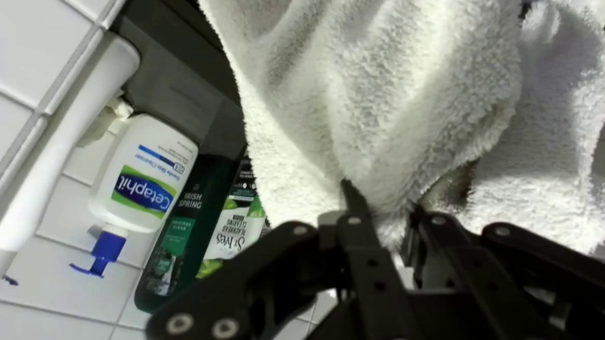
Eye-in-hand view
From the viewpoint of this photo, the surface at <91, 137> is four hundred sixty millimetres away.
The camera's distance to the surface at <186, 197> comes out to five hundred forty millimetres.
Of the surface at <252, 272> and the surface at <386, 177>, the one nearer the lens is the surface at <252, 272>.
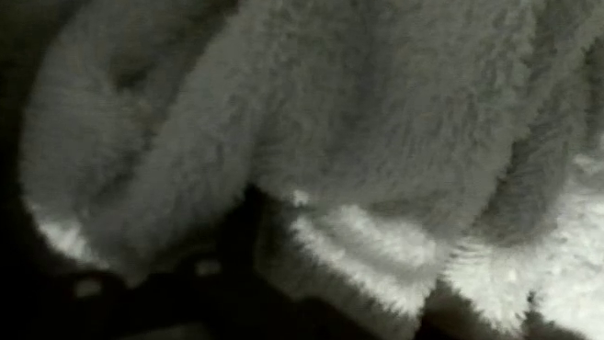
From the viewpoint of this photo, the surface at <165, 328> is one hundred fourteen millimetres away.
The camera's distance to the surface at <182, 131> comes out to one hundred twenty-one millimetres.
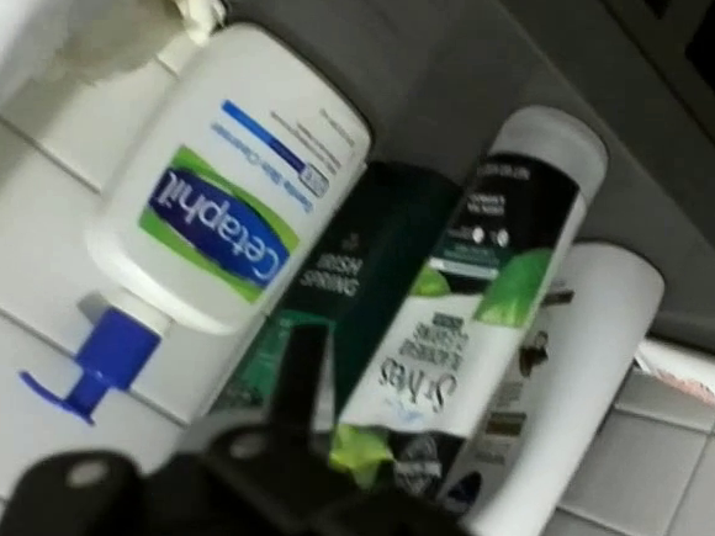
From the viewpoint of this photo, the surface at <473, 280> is three hundred fifty-seven millimetres away.
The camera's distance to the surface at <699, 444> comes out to five hundred twenty-three millimetres.
